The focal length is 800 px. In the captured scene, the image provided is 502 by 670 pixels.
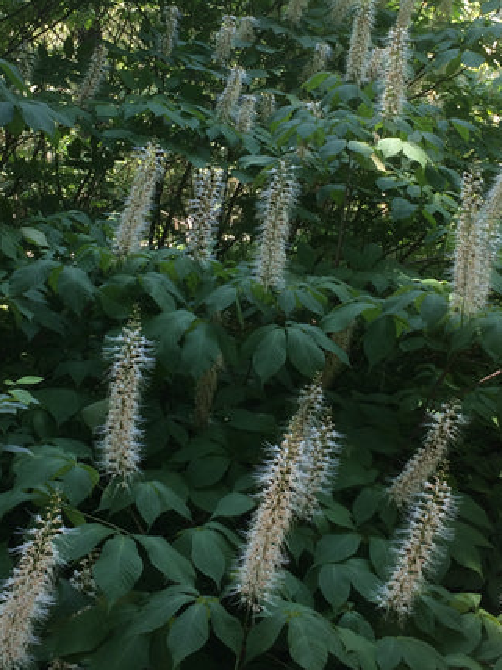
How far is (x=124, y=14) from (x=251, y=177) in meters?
2.26

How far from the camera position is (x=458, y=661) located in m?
2.31

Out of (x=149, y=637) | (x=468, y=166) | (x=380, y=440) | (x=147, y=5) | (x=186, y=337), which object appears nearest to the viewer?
(x=149, y=637)

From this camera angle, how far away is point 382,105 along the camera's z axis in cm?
344

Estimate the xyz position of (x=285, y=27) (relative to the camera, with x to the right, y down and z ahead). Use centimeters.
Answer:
(23, -204, 510)

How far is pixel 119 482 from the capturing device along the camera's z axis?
2.47 m

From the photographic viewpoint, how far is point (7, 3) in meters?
5.18

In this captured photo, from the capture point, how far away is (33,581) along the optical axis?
206cm

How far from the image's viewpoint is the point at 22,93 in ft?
12.1

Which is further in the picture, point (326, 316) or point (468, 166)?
point (468, 166)

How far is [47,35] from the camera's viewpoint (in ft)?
19.6

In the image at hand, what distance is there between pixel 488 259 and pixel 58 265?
1517mm

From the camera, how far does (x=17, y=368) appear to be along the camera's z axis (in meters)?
3.49

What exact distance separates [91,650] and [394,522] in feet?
3.91

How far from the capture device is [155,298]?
2710 millimetres

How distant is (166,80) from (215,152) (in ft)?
2.13

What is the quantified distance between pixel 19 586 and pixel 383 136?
2.39 metres

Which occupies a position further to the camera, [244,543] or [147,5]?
[147,5]

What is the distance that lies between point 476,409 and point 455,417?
336 millimetres

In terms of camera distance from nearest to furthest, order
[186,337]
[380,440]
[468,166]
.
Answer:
[186,337] < [380,440] < [468,166]

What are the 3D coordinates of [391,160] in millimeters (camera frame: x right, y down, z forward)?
(707, -878, 3937)

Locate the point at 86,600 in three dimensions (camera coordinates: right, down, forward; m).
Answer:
(-0.47, 0.75, 2.37)

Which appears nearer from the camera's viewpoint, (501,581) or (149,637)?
(149,637)
